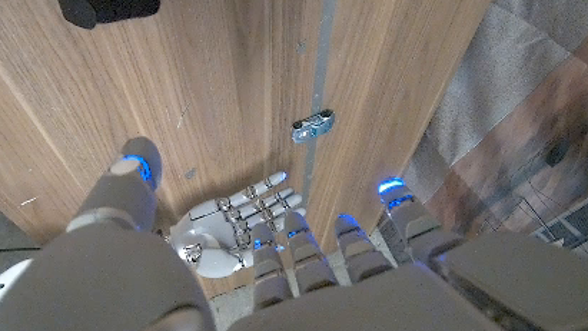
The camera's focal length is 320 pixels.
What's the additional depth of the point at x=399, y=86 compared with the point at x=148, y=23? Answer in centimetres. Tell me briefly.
Looks like 25.7 centimetres.

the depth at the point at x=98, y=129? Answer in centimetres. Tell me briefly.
That's 36.1 centimetres.

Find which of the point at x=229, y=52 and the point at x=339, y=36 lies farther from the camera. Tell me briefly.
The point at x=339, y=36 sits farther back.

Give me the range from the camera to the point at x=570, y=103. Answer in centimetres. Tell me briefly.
Depth: 50.3 centimetres.

